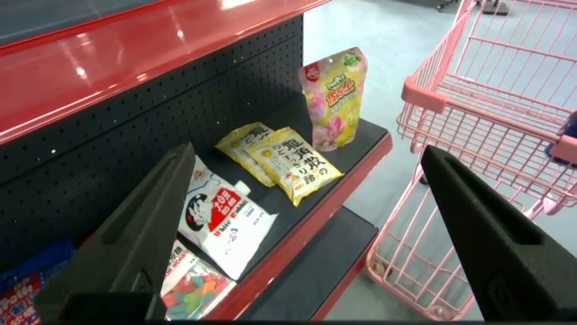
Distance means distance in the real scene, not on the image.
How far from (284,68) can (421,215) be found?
724mm

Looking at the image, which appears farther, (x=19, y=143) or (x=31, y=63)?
(x=19, y=143)

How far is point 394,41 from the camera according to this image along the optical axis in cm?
221.6

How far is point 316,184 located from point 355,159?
0.12 meters

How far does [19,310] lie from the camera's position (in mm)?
416

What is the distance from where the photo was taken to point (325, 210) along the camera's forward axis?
57.8cm

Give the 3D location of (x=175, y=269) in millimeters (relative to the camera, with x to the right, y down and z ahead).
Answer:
(-168, 150, 449)

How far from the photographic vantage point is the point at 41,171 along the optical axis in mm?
443

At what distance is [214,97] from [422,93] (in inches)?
15.79

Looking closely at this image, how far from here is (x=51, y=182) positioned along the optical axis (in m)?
0.46

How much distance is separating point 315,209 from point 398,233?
0.57 metres

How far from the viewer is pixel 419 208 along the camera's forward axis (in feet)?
3.64

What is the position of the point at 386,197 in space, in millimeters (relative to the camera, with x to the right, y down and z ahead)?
(387, 105, 1144)

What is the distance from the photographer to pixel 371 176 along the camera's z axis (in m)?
1.21

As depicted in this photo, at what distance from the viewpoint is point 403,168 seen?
4.074 feet

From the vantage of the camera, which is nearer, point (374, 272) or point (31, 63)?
point (31, 63)

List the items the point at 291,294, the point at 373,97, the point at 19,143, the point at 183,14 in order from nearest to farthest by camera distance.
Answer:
the point at 183,14 < the point at 19,143 < the point at 291,294 < the point at 373,97

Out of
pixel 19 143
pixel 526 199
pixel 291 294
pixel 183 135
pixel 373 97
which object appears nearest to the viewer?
pixel 19 143

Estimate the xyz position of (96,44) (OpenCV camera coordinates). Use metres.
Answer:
(-0.108, -0.072, 0.168)

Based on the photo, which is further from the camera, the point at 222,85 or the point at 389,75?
the point at 389,75

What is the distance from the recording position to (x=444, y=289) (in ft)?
2.73

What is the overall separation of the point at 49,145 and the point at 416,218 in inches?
41.16

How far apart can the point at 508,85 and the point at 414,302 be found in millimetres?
1671
